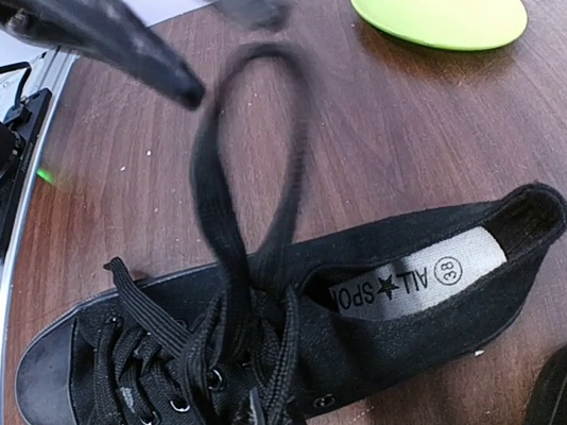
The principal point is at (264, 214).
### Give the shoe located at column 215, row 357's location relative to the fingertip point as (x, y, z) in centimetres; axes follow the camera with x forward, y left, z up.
(1.9, 1.8, 0.8)

